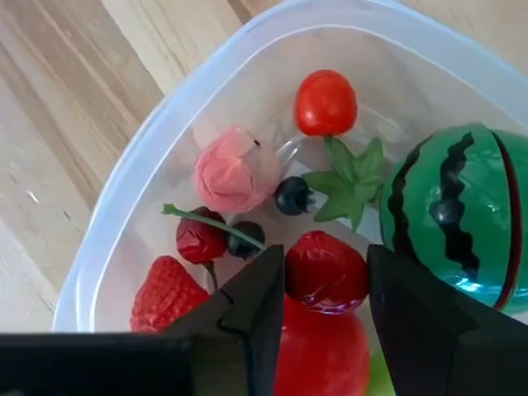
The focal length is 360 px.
What's the grasp width for the small red tomato? Round it. Tell me briefly.
The small red tomato has a width of 1 inch.
Tell me which of the red fruit and the small red tomato sits nearer to the lens. Answer in a sentence.
Looking at the red fruit and the small red tomato, the camera sits closer to the red fruit.
Which sits in front relative to the camera, the striped melon or the strawberry? Answer in a sentence.
Between the striped melon and the strawberry, the one that comes first in depth is the striped melon.
